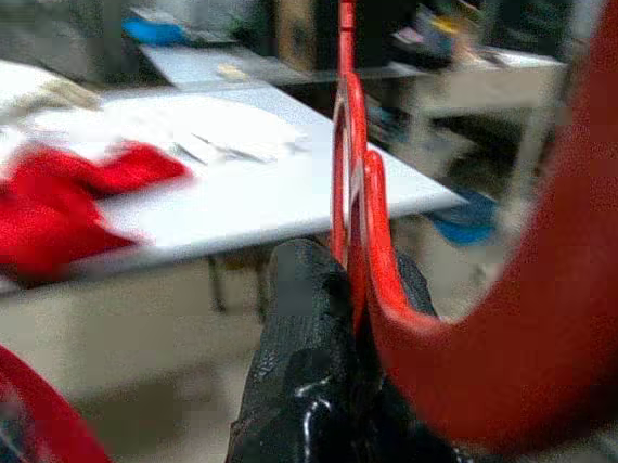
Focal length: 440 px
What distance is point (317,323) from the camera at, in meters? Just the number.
0.066
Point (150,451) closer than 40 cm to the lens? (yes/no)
no
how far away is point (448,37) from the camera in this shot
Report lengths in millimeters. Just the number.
1167
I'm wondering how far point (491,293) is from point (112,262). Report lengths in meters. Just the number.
0.367
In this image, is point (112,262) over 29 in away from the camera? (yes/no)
no
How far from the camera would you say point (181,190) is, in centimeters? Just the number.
48.2
